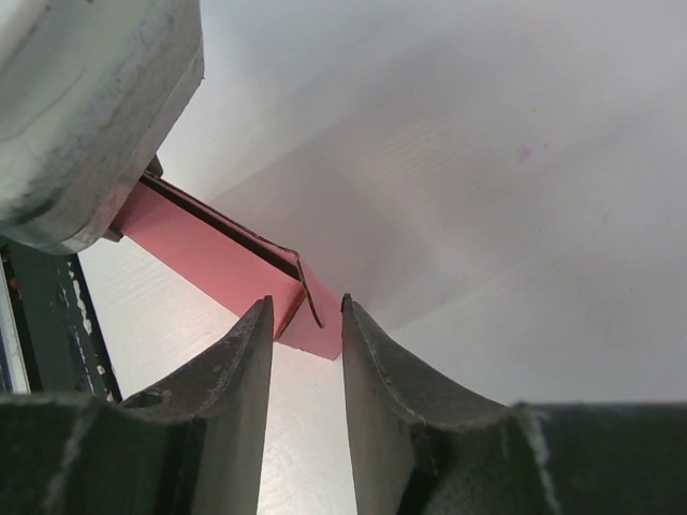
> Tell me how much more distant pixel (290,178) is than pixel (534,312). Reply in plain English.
Roughly 5 cm farther from the camera.
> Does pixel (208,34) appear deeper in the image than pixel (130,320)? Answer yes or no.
Yes
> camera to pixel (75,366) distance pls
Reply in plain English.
Looks like 26 cm.
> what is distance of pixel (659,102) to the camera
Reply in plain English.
Maybe 25 cm.
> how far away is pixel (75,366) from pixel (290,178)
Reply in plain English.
17 cm or so.
